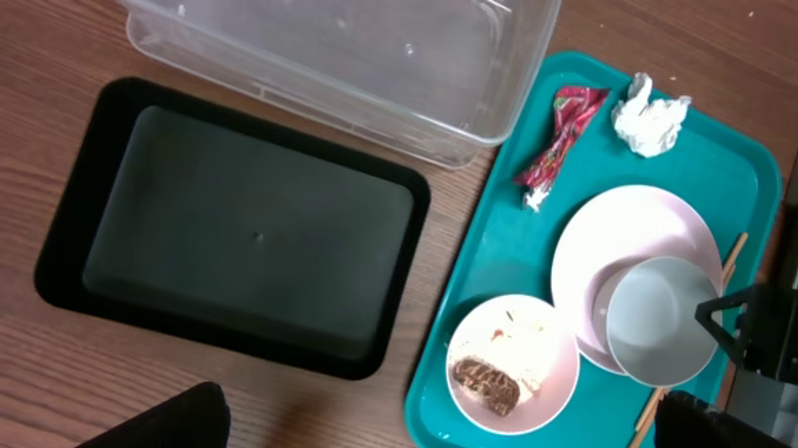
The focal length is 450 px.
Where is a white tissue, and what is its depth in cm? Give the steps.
Position in the image: (646, 122)
Endpoints: (620, 102), (678, 133)
Span in the image = √((678 - 620)² + (133 - 102)²) = 66 px
True span ≈ 6.6 cm
Distance from the camera = focal length · true span / span in the image = 450 · 6.6 / 66 = 45.0 cm
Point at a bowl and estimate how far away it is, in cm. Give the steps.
Position in the image: (535, 354)
Endpoints: (463, 413), (558, 318)
Span in the image = √((558 - 463)² + (413 - 318)²) = 134 px
True span ≈ 11.9 cm
Distance from the camera = focal length · true span / span in the image = 450 · 11.9 / 134 = 40.0 cm
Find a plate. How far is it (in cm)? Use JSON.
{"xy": [638, 223], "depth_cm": 45.4}
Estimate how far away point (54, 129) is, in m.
0.37
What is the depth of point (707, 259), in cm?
45.3
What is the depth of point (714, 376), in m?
0.46
